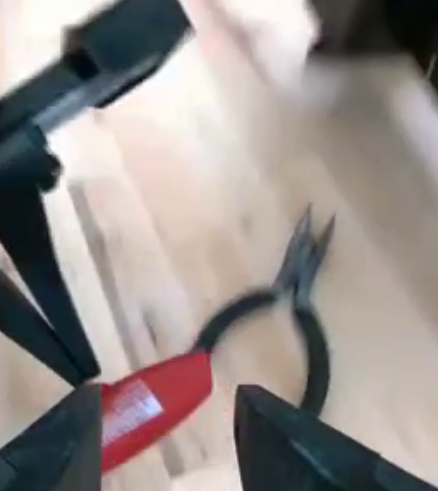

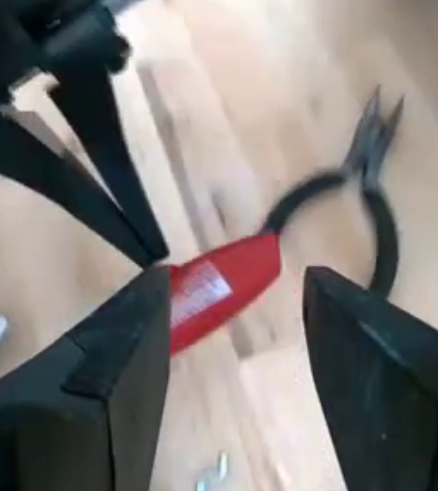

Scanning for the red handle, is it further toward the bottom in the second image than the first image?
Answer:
No
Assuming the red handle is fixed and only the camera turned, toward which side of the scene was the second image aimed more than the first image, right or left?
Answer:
Left
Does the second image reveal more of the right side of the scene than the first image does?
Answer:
No
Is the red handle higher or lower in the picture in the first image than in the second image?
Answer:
Lower
